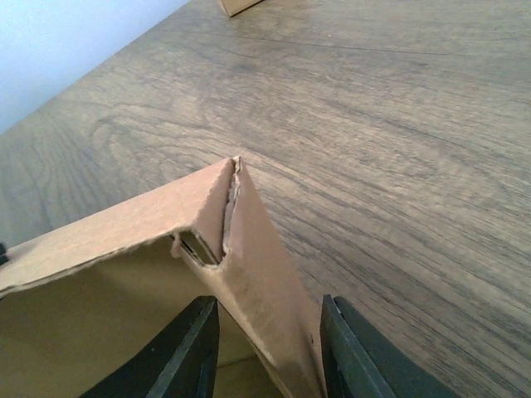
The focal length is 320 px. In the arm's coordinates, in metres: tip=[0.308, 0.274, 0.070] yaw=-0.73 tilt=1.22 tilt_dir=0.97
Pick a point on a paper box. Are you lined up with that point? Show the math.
Paper box: at (91, 289)
Spot straight below the gripper: (269, 315)
Offset right in the image ≈ -0.072 m
Offset up in the image ≈ 0.019 m
Image right, in the arm's axes = (cos(yaw), sin(yaw)) = (cos(-0.73), sin(-0.73)) = (0.745, -0.667)
Image up, in the arm's axes = (-sin(yaw), cos(yaw)) = (0.667, 0.745)
Move = offset right × image right + offset up × image up = -0.072 × (0.745, -0.667) + 0.019 × (0.667, 0.745) = (-0.041, 0.062) m
Target = tip + move = (0.308, 0.274) + (-0.041, 0.062) = (0.267, 0.336) m
Distance to move = √((-0.041)² + 0.062²) = 0.074 m
Lined up (within 0.02 m)? 0.074 ≥ 0.02, so no
